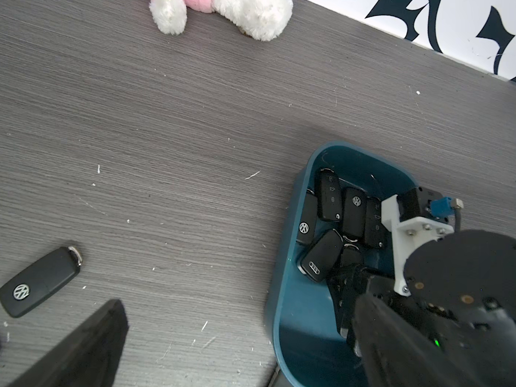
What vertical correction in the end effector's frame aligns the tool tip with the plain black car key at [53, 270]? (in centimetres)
9.9 down
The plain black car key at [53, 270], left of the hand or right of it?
left
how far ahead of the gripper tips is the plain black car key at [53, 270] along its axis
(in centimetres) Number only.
11.3
